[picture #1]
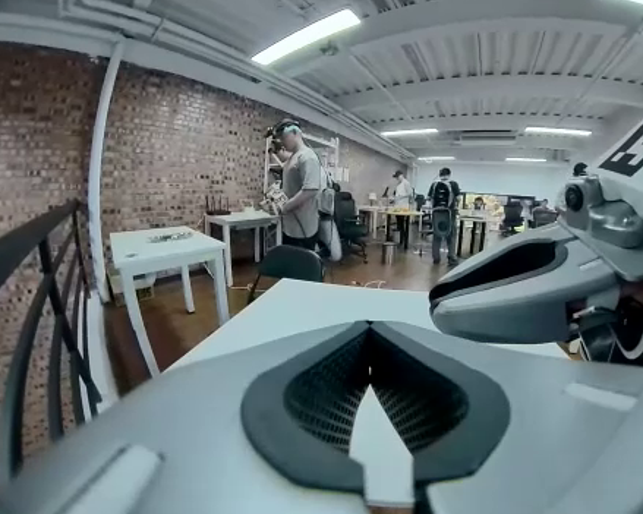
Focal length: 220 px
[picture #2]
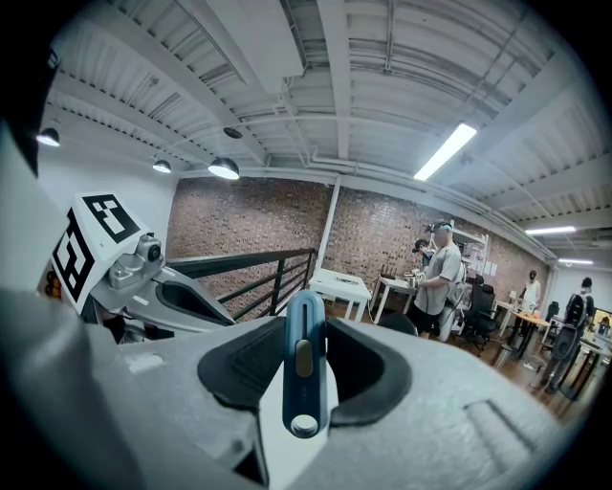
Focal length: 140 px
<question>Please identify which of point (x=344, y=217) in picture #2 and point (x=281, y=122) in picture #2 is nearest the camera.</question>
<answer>Point (x=281, y=122) in picture #2</answer>
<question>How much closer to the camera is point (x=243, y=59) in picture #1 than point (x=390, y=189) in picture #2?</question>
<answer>2.2 ft</answer>
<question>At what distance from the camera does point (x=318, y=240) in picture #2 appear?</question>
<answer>Approx. 9.3 ft</answer>
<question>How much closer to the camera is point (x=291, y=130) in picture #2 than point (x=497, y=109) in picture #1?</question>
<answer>3.1 ft</answer>
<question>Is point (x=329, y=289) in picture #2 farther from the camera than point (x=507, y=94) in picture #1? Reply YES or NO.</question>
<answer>NO</answer>
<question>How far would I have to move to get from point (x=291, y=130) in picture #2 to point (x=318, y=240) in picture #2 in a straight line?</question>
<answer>Approx. 6.6 ft</answer>
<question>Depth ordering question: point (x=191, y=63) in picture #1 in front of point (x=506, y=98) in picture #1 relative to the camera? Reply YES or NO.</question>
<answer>YES</answer>
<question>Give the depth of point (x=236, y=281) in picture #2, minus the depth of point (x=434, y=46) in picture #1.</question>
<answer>5.1 ft</answer>
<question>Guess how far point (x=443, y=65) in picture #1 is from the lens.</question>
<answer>Approx. 6.6 ft</answer>
